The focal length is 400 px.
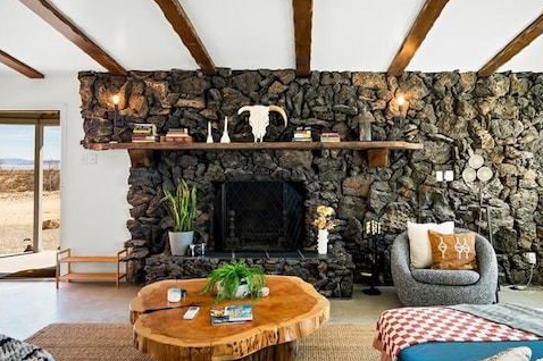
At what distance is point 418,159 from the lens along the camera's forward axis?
4.80 m

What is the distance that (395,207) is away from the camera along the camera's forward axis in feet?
15.6

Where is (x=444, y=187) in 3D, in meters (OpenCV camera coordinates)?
(2.12, 0.09, 4.75)

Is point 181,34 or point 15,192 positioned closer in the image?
point 181,34

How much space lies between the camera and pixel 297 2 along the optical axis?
122 inches

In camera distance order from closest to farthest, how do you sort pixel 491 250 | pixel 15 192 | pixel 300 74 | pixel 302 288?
pixel 302 288, pixel 491 250, pixel 300 74, pixel 15 192

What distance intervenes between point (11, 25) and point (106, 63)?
891 millimetres

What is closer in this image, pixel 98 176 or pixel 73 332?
pixel 73 332

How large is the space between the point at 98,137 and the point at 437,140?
411cm

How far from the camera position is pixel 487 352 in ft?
6.03

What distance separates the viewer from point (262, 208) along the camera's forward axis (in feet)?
16.2

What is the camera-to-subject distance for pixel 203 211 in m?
4.92

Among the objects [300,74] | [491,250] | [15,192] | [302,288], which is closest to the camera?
[302,288]

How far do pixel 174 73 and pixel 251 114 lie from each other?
3.56ft

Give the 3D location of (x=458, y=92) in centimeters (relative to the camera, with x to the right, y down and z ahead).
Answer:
(228, -107, 477)

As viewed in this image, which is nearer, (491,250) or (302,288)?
(302,288)

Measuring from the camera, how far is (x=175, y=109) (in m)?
4.99

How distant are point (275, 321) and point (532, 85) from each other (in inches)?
173

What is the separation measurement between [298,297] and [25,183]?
20.6 feet

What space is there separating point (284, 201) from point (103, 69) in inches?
105

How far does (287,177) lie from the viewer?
483cm

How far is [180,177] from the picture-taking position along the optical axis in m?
4.97

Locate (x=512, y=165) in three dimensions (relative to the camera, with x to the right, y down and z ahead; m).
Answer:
(2.94, -0.19, 4.68)
